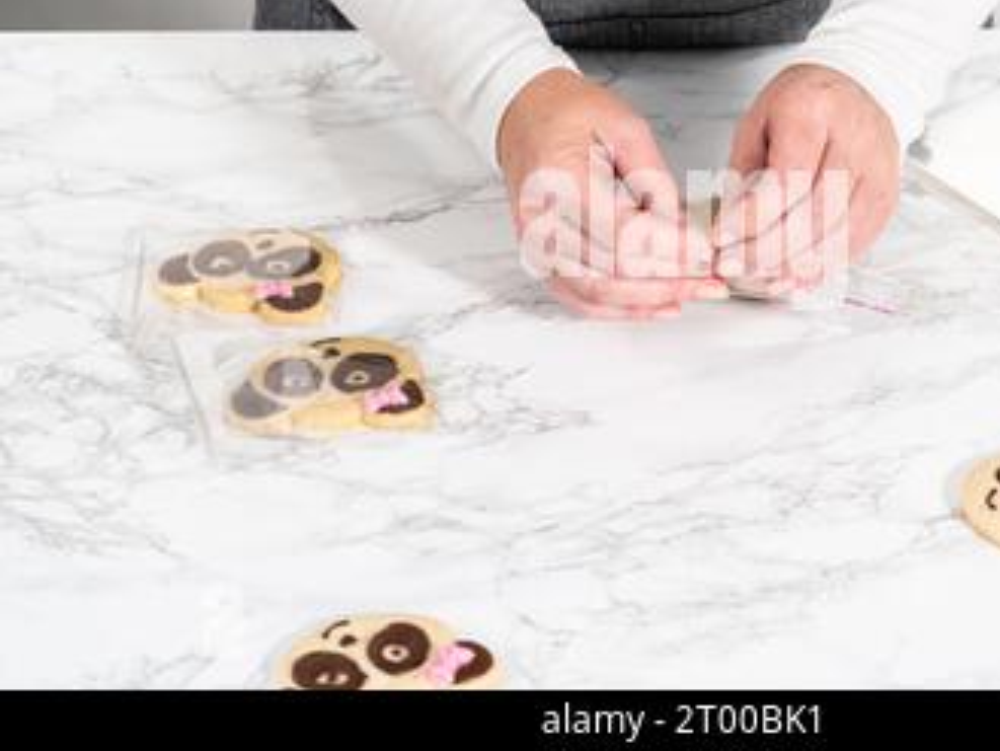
how long is the thing, the round sugar cookie at pixel (x=384, y=658)
Report lengths in m. Leave out the unit. 0.09
The round sugar cookie at pixel (x=384, y=658) is how far from the camera (m)? Leave out the unit. 1.38
